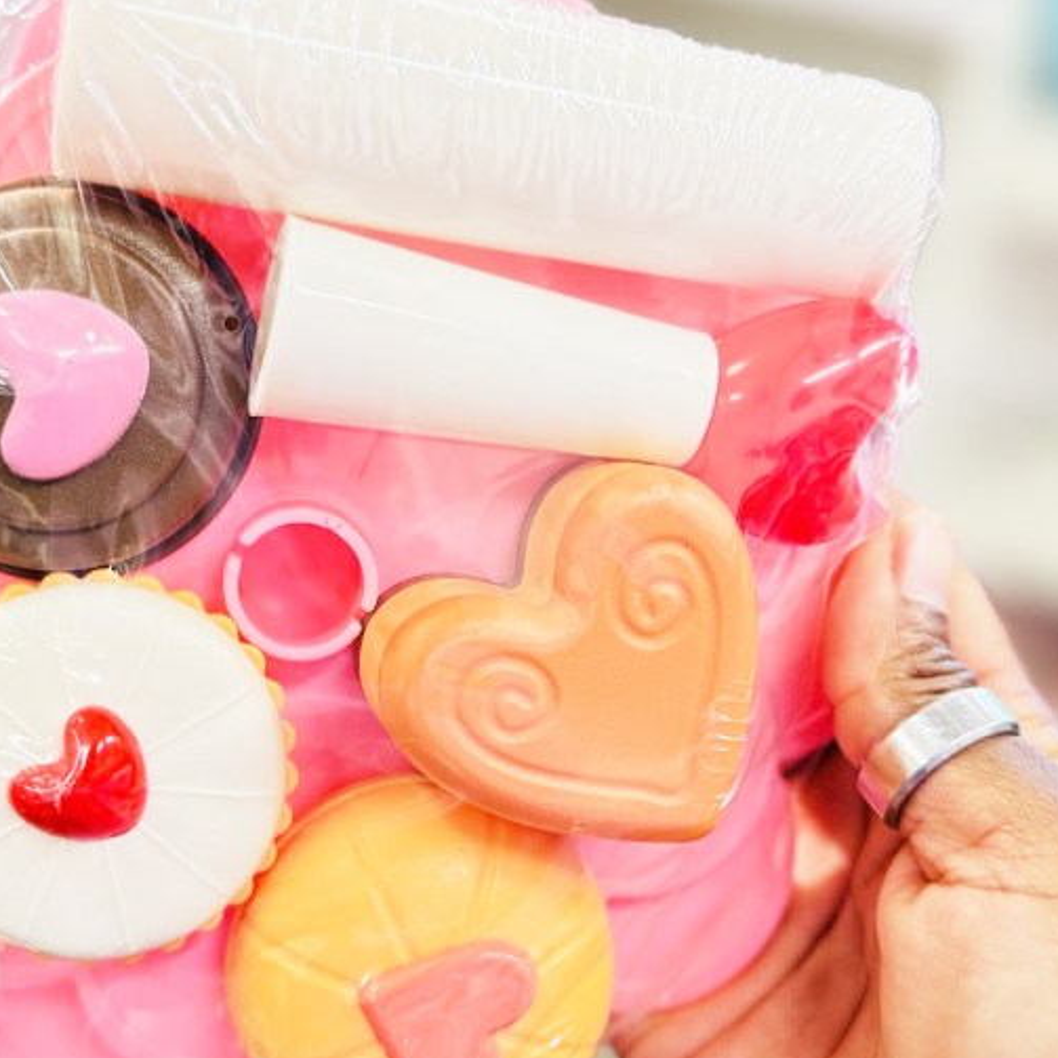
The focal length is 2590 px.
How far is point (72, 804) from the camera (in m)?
0.34
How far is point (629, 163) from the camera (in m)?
0.34
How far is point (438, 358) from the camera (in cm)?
33.6
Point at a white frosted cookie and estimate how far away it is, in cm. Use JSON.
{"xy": [91, 766], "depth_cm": 34.1}
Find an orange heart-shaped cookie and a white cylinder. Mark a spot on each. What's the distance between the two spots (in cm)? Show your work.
Orange heart-shaped cookie: at (583, 663), depth ≈ 34.4 cm
White cylinder: at (470, 112), depth ≈ 33.6 cm
Gap across the image ≈ 7.3 cm
Depth gap = 34.4 − 33.6 = 0.8 cm
Total distance = √(gap across the image² + depth gap²) = √(7.3² + 0.8²) = 7.3 cm
